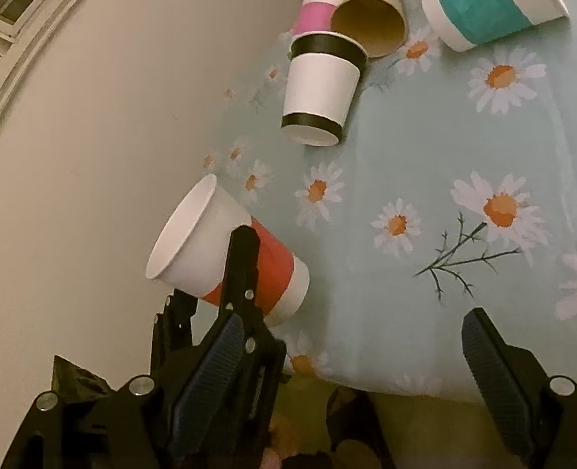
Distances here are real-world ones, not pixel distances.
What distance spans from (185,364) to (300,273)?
0.478 ft

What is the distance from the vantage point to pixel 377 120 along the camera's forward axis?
27.8 centimetres

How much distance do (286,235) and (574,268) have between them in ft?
0.800

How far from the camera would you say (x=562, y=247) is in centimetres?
13.8

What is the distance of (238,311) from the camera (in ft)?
0.579

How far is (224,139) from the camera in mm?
557

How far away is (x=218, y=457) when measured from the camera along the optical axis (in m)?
0.149

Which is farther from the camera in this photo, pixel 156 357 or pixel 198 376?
pixel 156 357

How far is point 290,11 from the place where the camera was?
1242mm

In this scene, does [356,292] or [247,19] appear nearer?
[356,292]

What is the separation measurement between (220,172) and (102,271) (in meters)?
0.425

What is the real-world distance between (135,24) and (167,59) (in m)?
0.154

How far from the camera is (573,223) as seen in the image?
13.5 cm

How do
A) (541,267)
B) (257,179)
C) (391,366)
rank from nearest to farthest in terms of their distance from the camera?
(541,267), (391,366), (257,179)

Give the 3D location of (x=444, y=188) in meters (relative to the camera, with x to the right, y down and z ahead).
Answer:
(0.097, -0.029, 0.208)

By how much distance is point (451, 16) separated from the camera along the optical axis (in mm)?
185

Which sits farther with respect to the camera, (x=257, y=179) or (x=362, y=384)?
(x=257, y=179)

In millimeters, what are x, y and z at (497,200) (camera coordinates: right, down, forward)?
(116, -19, 175)

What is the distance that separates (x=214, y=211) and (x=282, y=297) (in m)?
0.069

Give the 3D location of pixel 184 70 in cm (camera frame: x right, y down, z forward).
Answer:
(-31.5, -46.1, 92.4)

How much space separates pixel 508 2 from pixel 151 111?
0.876 metres

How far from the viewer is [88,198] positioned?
28.86 inches

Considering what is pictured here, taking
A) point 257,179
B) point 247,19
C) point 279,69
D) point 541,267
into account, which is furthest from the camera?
point 247,19
